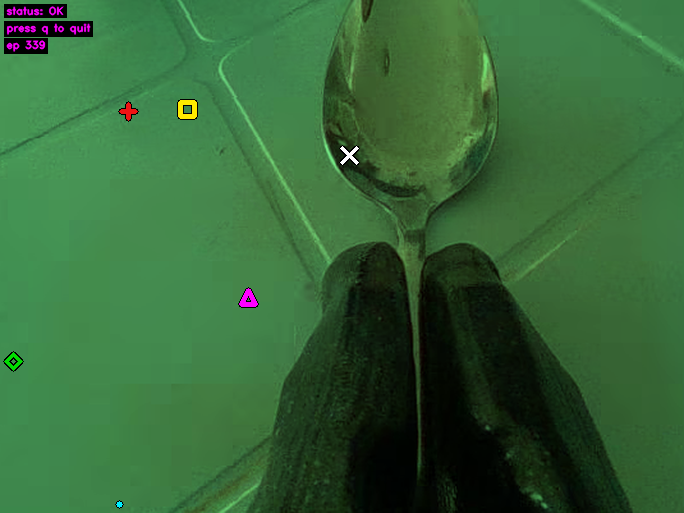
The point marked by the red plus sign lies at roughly 150 millimeters from the camera.
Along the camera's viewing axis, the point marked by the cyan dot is 95 millimeters out.
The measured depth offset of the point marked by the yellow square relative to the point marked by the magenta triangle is 33 millimeters.
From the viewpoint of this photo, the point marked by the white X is 116 millimeters away.
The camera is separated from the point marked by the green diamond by 114 millimeters.
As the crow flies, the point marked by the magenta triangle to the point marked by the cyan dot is 45 millimeters.
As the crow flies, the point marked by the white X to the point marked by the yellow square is 59 millimeters.
